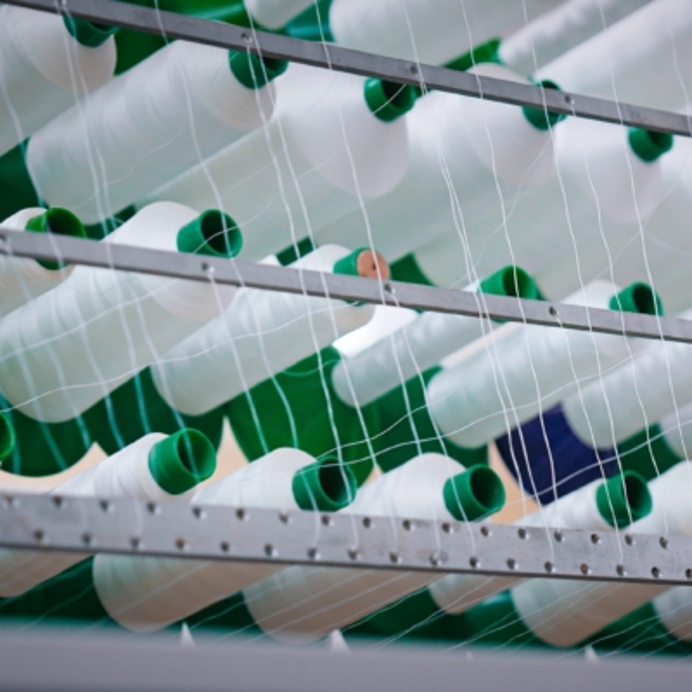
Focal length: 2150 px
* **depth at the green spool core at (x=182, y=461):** 178.1 cm
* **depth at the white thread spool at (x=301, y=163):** 196.9 cm
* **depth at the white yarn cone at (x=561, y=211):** 207.9 cm
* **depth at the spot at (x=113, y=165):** 194.1 cm
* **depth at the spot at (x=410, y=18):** 203.3 cm
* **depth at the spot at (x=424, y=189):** 203.9 cm
